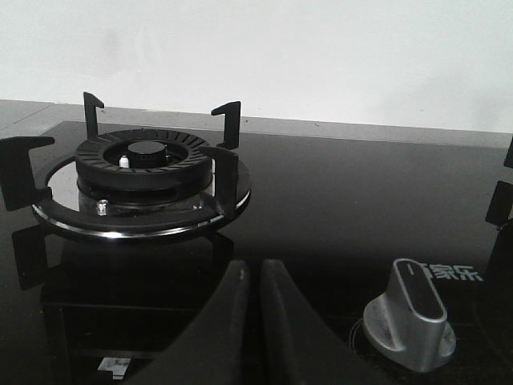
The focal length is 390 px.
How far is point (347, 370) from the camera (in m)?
0.065
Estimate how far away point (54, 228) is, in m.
0.270
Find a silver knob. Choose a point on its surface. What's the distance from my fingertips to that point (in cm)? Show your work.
Where the fingertips would meet: pixel (255, 289), depth: about 11.6 cm
Silver knob: pixel (410, 317), depth: about 17.7 cm
Ahead = object depth - fingertip depth = 17.7 - 11.6 = 6.1 cm
Right of the fingertips: about 6.9 cm
Down from the fingertips: about 2.9 cm
Straight-line distance = sqrt(ahead^2 + right^2 + down^2) = sqrt(6.1^2 + 6.9^2 + 2.9^2) = 9.7 cm
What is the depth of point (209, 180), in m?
0.321
